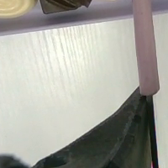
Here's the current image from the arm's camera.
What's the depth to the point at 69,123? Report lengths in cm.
Around 31 centimeters

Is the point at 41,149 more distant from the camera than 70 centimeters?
No

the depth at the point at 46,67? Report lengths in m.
Around 0.29 meters

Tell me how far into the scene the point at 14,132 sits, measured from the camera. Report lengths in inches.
Around 13 inches

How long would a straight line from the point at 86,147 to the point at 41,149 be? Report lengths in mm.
Around 243 millimeters

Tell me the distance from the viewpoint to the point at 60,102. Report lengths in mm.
Around 303 millimeters

